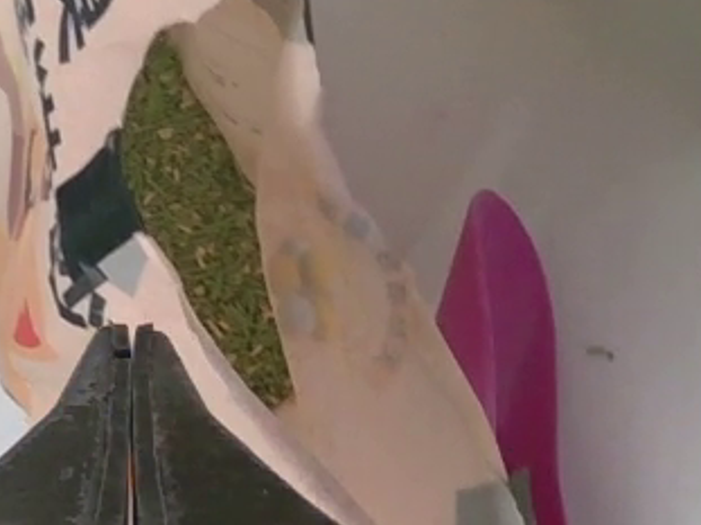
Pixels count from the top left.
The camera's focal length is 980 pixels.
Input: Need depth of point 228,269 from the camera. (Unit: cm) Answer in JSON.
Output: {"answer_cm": 17.0}
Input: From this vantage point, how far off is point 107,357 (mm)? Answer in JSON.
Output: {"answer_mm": 126}
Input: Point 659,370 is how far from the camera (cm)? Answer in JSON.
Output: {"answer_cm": 31.0}
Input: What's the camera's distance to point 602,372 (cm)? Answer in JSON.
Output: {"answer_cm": 31.5}
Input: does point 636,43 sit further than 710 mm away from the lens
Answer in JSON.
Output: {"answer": false}
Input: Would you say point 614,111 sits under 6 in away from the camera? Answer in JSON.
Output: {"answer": false}
